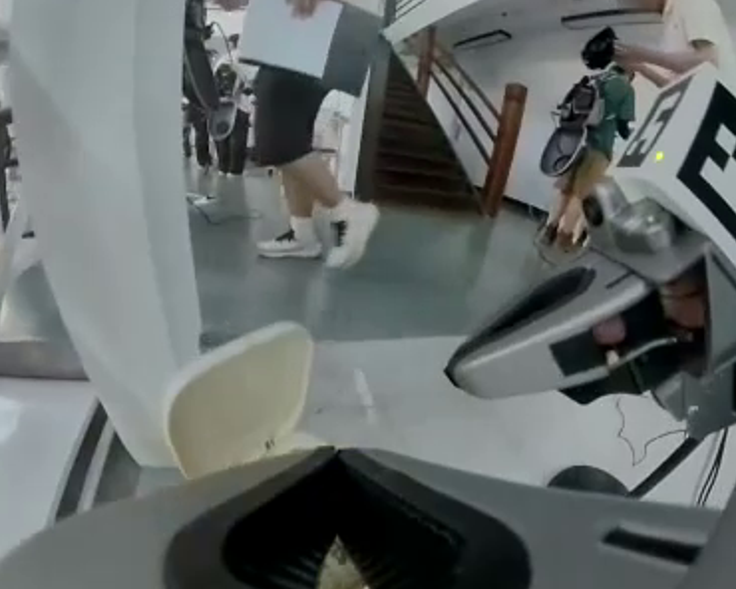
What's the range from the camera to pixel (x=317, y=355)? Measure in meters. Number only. 0.825
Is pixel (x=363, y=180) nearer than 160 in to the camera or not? yes
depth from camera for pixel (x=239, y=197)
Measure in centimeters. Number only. 216.3
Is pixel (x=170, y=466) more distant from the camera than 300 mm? yes
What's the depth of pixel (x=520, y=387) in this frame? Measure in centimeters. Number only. 13.5
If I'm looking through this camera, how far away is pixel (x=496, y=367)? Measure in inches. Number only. 5.5
